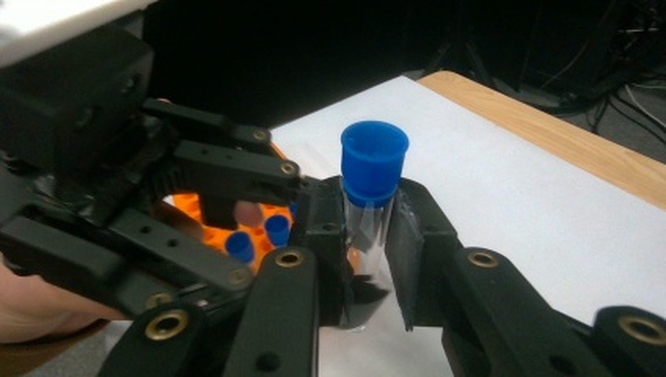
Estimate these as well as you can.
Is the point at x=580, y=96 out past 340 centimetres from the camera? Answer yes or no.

no

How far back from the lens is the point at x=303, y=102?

119.4 centimetres

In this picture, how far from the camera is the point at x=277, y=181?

14.3 centimetres

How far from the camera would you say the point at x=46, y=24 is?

9.5 centimetres

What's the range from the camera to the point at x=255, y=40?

97.5 centimetres

